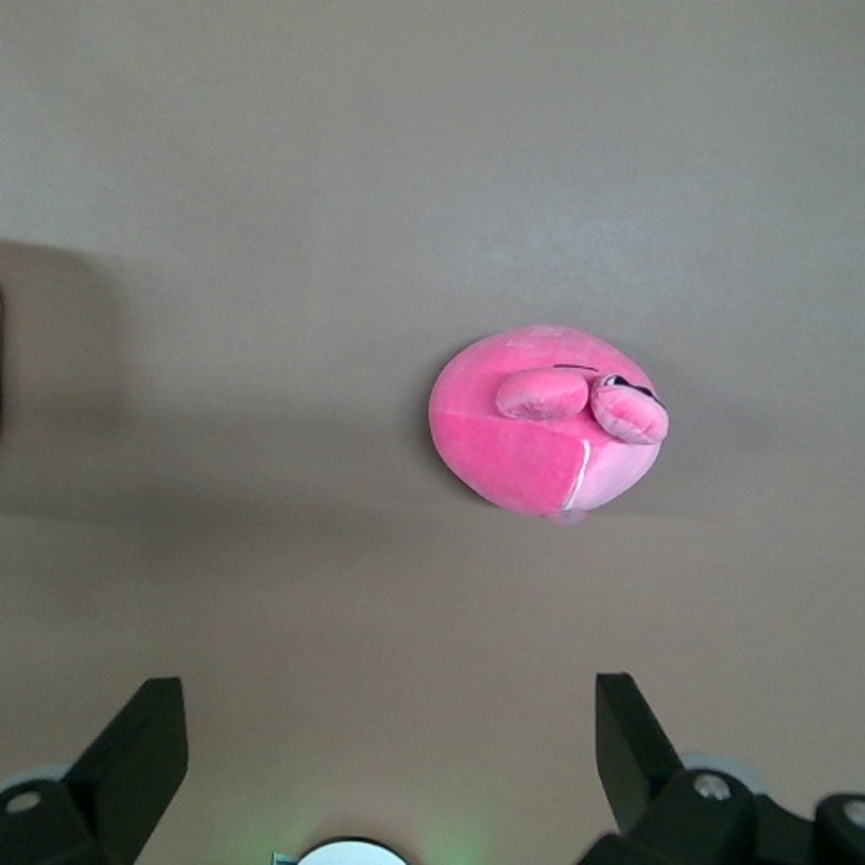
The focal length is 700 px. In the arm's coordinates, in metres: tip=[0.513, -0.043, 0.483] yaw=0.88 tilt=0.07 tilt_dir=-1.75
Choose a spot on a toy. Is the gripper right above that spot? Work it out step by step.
Toy: at (546, 418)
Spot straight below the gripper: (446, 436)
Error right in the image ≈ 0.072 m
Error up in the image ≈ 0.023 m
Image right, in the arm's axes = (cos(yaw), sin(yaw)) = (cos(0.88), sin(0.88)) = (0.637, 0.771)
Image up, in the arm's axes = (-sin(yaw), cos(yaw)) = (-0.771, 0.637)
Move = error right · image right + error up · image up = 0.072 · (0.637, 0.771) + 0.023 · (-0.771, 0.637) = (0.028, 0.070) m
New position = tip + move = (0.513, -0.043) + (0.028, 0.070) = (0.541, 0.027) m
Length of the move = √(0.028² + 0.070²) = 0.075 m
Lined up (within 0.02 m)? 0.075 ≥ 0.02, so no
